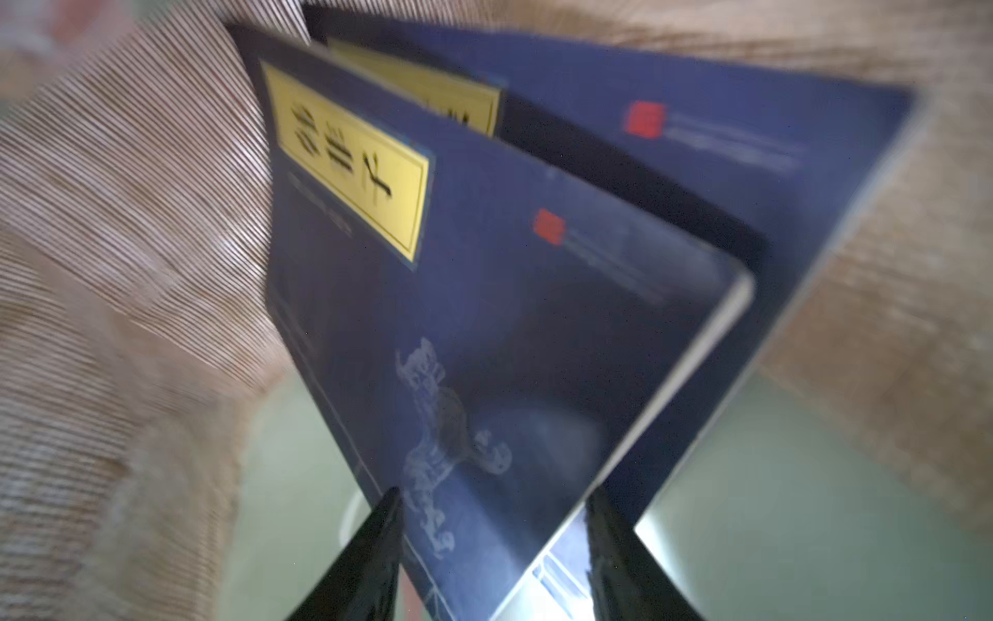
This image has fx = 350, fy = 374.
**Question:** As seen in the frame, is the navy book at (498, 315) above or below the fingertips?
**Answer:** above

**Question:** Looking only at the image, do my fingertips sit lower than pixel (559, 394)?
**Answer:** yes

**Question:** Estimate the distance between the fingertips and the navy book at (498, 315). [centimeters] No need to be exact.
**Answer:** 5cm

